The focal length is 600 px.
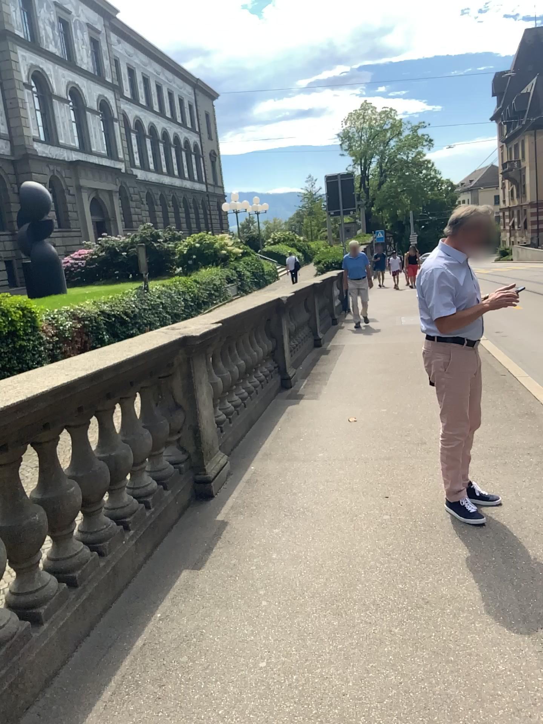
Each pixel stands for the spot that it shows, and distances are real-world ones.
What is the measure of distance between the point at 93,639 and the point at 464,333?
225 cm

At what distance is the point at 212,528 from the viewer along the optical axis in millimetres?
3312

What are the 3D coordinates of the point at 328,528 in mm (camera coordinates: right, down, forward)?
(310, 939, 3236)

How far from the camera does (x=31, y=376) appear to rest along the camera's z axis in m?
2.22

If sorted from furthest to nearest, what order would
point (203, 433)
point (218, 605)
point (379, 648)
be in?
point (203, 433) → point (218, 605) → point (379, 648)

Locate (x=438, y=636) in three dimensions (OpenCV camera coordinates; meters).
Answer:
(0.64, 1.08, 2.30)

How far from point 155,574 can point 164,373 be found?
1.12m

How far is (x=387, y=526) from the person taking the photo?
3.22 m

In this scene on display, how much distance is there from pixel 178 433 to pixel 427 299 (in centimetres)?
163

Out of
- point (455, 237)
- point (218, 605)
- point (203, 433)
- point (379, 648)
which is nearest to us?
point (379, 648)

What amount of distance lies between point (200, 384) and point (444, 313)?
1548mm

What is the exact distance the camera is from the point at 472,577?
2686mm

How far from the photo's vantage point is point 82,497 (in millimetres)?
2580

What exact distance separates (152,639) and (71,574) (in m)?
0.41

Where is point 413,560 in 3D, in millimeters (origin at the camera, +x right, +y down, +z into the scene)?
(676, 976, 2857)

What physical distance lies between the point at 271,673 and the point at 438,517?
4.86ft

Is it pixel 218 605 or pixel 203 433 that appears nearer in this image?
pixel 218 605

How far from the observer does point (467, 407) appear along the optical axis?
10.6 ft

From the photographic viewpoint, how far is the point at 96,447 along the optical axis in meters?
2.82

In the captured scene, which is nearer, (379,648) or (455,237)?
(379,648)

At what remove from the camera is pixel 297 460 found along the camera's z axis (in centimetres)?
430

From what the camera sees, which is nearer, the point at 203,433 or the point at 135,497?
the point at 135,497

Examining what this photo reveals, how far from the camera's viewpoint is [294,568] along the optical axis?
2.85 metres
